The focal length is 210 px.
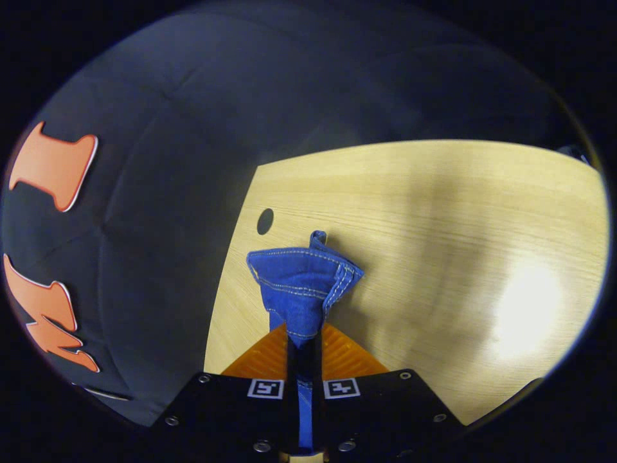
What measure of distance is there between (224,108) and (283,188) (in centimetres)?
28.2

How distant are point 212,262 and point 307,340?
43.7cm

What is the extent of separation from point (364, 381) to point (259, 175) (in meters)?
0.53

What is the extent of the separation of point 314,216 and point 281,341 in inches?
8.54

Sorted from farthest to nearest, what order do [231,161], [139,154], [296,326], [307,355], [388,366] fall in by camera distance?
[231,161] > [139,154] > [388,366] > [296,326] > [307,355]

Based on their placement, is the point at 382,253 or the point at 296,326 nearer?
the point at 296,326

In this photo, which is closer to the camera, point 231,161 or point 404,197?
point 404,197

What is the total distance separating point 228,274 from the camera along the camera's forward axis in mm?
463

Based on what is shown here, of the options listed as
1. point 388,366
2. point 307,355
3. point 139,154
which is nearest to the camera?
point 307,355

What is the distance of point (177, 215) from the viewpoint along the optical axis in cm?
38.2

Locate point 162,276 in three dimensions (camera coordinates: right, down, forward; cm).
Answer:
(-32.8, 11.2, 36.8)

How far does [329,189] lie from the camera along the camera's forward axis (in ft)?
0.97

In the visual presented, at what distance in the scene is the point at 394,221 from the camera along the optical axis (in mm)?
202

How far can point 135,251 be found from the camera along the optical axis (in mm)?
311

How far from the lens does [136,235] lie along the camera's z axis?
310 millimetres

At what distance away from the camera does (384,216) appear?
8.36 inches

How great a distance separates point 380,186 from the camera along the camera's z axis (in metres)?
0.23

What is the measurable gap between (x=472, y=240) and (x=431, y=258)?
0.04 meters

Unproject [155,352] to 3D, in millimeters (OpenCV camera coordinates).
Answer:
(-412, 371, 344)

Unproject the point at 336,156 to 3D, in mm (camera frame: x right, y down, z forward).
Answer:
(45, -136, 308)

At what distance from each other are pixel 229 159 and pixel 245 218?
175mm

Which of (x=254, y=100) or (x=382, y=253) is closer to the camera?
(x=382, y=253)

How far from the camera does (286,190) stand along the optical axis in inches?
15.08
